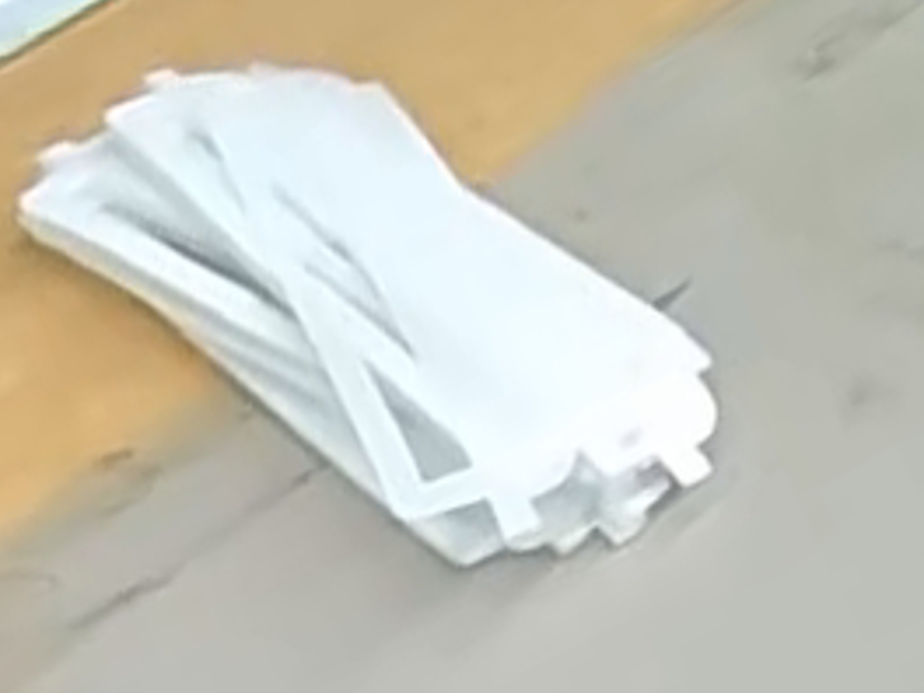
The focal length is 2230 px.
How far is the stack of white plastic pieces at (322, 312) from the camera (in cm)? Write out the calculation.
Endpoints: (109, 109), (645, 524)
Physical size ≈ 16.7 cm
Apparent size = sqrt((645 - 109)^2 + (524 - 109)^2) = 678 px
Distance from the camera = focal length * physical size / apparent size = 2230 * 16.7 / 678 = 54.9 cm
